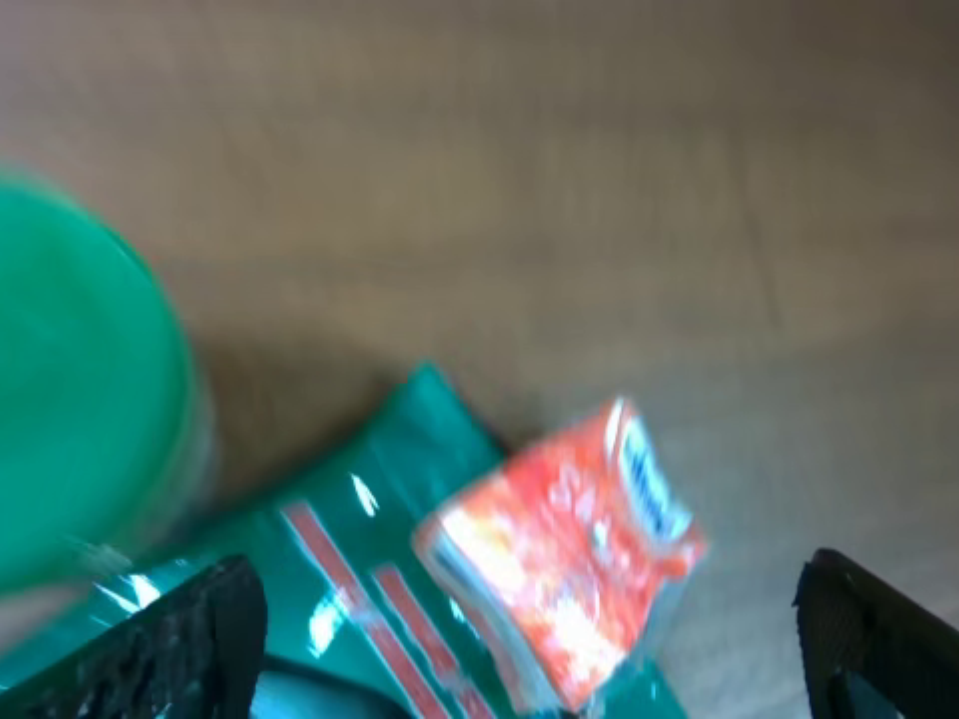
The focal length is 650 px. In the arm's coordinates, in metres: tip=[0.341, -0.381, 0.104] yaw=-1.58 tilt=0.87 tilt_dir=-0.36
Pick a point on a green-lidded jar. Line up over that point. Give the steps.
Green-lidded jar: at (52, 412)
Where the gripper would land: (414, 592)
Offset right in the picture ≈ -0.070 m
Offset up in the picture ≈ 0.024 m
Picture right, in the arm's axes = (cos(yaw), sin(yaw)) = (cos(-1.58), sin(-1.58)) = (-0.009, -1.000)
Picture up, in the arm's axes = (-sin(yaw), cos(yaw)) = (1.000, -0.009)
Move = offset right * picture right + offset up * picture up = -0.070 * (-0.009, -1.000) + 0.024 * (1.000, -0.009) = (0.025, 0.070) m
New position = tip + move = (0.341, -0.381) + (0.025, 0.070) = (0.366, -0.311) m
Distance to move = sqrt(0.025^2 + 0.070^2) = 0.074 m
Already lined up (within 0.02 m)? 0.074 >= 0.02, so no
